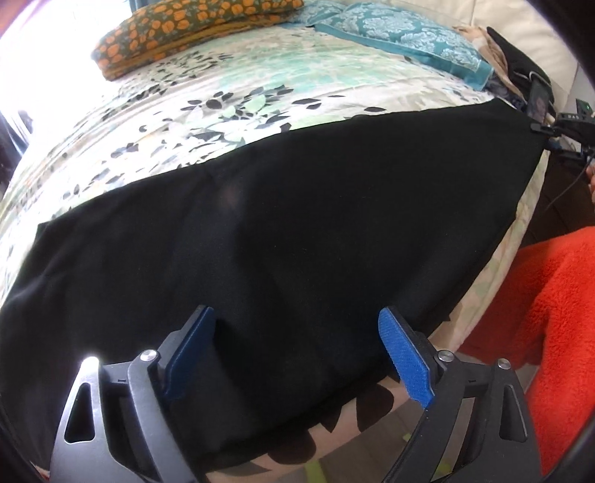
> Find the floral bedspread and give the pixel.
[208, 93]
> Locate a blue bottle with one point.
no blue bottle visible
